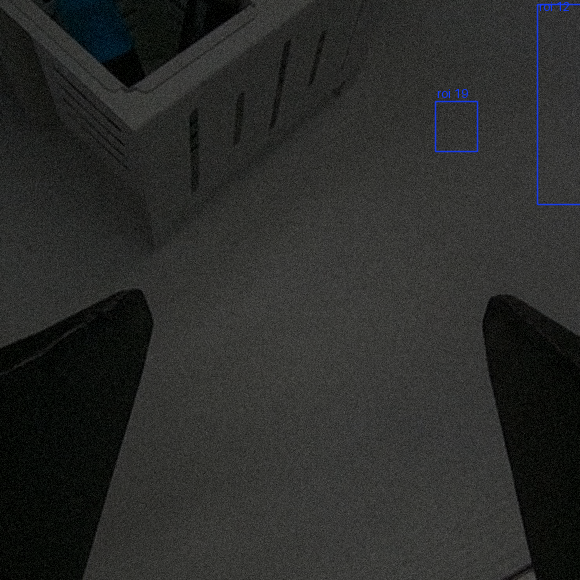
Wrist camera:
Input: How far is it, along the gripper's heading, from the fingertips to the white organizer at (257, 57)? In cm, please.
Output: 16.6cm.
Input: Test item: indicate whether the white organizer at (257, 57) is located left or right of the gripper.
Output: Left.
